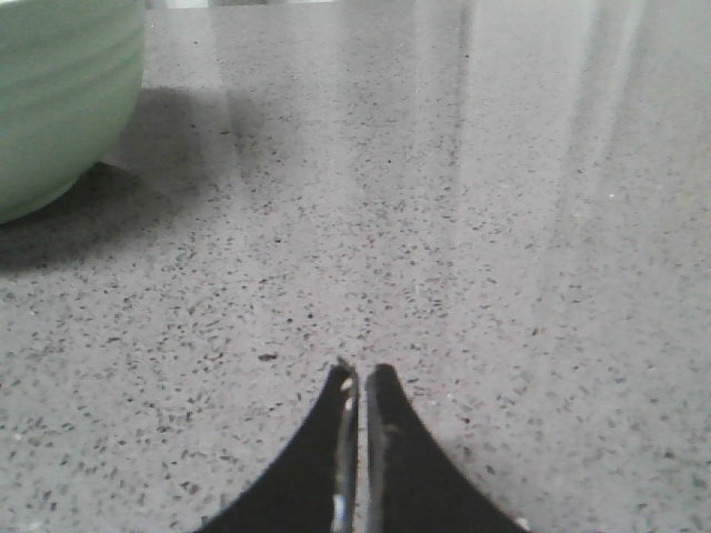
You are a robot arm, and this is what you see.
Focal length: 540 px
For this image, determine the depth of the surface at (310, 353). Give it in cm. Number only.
17.8
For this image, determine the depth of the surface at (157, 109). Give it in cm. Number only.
34.7
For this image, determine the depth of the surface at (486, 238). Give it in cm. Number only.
22.7
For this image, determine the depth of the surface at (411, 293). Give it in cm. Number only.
20.0
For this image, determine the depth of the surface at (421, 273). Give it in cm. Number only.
21.0
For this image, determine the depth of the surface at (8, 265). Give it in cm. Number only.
22.0
